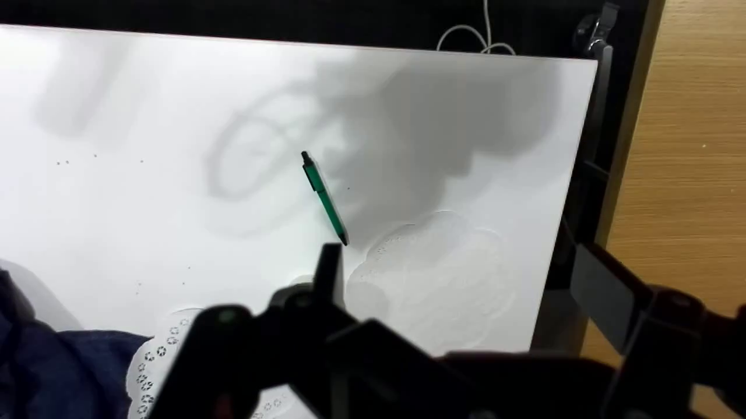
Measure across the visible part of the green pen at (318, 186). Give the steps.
Actual span ≈ 14.2 cm
Edge pixels: (302, 151), (346, 245)
Span in pixels = √((346 - 302)² + (245 - 151)²) = 104 px
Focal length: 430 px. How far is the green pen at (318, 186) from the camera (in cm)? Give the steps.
Depth = focal length · actual span / span in pixels = 430 · 14.2 / 104 = 58.7 cm
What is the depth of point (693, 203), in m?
0.638
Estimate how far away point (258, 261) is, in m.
0.581
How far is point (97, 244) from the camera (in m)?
0.545
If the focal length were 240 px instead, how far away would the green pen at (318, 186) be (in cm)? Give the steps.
Depth = focal length · actual span / span in pixels = 240 · 14.2 / 104 = 32.8 cm
